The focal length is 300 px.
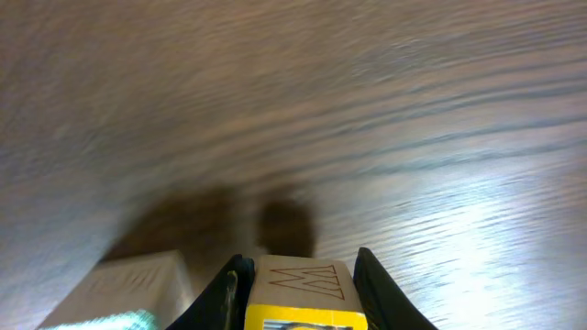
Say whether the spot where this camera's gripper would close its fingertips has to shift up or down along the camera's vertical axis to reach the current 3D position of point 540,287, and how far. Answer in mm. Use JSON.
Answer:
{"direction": "down", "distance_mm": 20}

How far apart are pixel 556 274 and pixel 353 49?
0.433 ft

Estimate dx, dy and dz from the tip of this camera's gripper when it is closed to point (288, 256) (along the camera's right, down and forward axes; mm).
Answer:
(-1, -3, 6)

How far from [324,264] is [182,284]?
51mm

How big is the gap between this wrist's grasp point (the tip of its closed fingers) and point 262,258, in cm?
1.0

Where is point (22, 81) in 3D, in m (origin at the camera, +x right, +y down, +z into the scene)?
(-0.081, -0.025, 0.088)

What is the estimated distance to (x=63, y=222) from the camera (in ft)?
0.321

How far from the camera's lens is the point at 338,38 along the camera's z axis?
0.097 m

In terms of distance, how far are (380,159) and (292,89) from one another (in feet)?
0.132

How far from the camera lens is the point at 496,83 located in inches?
4.24

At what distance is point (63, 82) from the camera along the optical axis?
0.090 meters

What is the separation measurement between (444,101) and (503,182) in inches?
1.68

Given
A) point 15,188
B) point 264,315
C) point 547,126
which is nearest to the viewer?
point 264,315

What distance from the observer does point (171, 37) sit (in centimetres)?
9.1

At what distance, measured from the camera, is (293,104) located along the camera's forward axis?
0.327 feet

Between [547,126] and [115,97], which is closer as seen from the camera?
[115,97]

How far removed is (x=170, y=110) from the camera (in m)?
0.095

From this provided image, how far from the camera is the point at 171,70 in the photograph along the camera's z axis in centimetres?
9.3

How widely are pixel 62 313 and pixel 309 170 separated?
0.083 metres

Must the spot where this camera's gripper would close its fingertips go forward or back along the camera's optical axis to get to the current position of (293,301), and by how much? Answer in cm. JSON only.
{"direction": "back", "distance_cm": 1.9}

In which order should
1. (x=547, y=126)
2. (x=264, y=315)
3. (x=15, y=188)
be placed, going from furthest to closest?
(x=547, y=126) → (x=15, y=188) → (x=264, y=315)

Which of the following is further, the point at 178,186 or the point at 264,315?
the point at 178,186

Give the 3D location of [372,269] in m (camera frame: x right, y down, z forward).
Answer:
(0.021, 0.028, 0.081)

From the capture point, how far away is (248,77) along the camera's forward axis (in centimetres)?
9.6

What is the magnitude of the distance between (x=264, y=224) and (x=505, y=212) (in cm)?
9.7

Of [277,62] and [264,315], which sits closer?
[264,315]

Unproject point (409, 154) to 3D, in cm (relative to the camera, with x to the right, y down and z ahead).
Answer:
(4.2, -0.4, 10.9)
